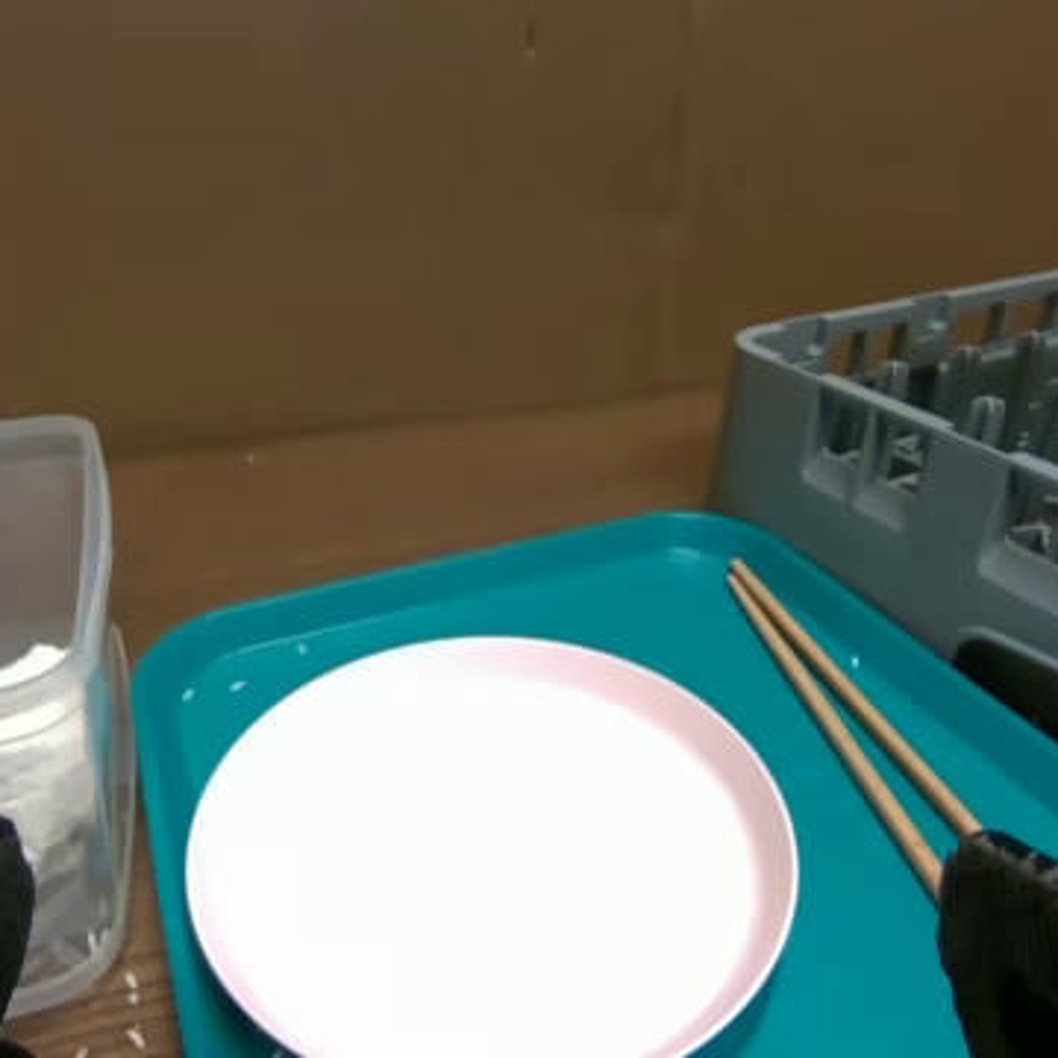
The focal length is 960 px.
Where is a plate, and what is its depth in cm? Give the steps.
Position in the image: (498, 868)
Opposite edges: (189, 847), (794, 847)
Span in the image = 794 - 189 = 605 px
Physical span ≈ 18.4 cm
Depth = focal length × physical span / span in the image = 960 × 18.4 / 605 = 29.2 cm
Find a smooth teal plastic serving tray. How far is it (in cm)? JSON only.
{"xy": [615, 589], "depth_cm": 45.1}
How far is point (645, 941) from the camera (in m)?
0.278
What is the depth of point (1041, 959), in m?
0.079
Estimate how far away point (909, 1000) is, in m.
0.266
